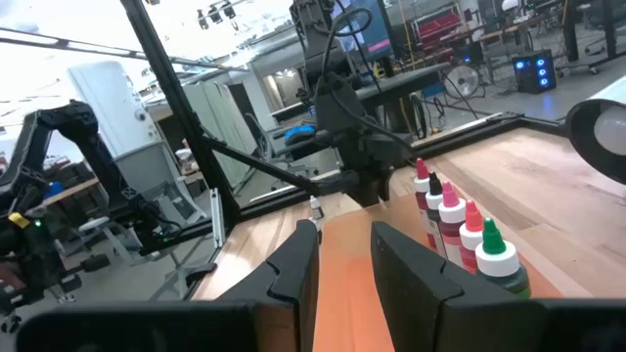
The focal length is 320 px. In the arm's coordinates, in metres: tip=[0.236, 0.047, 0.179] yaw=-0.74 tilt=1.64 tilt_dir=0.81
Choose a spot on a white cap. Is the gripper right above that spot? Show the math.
White cap: pixel (499, 265)
Going straight down, the gripper lands: below the image
Error right in the image ≈ 0.091 m
Error up in the image ≈ 0.096 m
Image right, in the arm's axes = (cos(yaw), sin(yaw)) = (cos(-0.74), sin(-0.74)) = (0.738, -0.674)
Image up, in the arm's axes = (-sin(yaw), cos(yaw)) = (0.674, 0.738)
Move = error right × image right + error up × image up = 0.091 × (0.738, -0.674) + 0.096 × (0.674, 0.738) = (0.132, 0.010) m
Goal = tip + move = (0.236, 0.047) + (0.132, 0.010) = (0.368, 0.057) m
Distance to move = √(0.132² + 0.010²) = 0.132 m
Lined up (within 0.02 m)? 0.132 ≥ 0.02, so no
